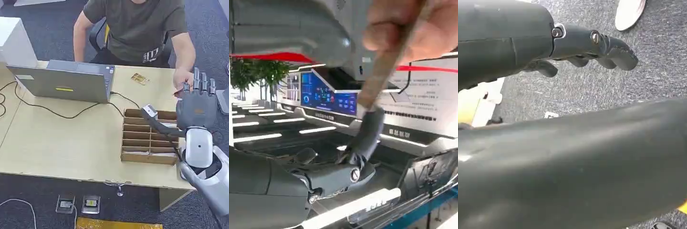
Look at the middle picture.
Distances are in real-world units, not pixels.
straight-line distance point column 444, row 172 to point column 360, row 54 - 276 cm.
straight-line distance point column 330, row 80 to point column 442, row 141 - 445 cm.
straight-line distance point column 399, row 108 to point column 411, row 143 - 99 cm.
point column 442, row 141 distance to camera - 484 cm.
point column 360, row 54 compared to point column 411, row 143, nearer - Point column 360, row 54.
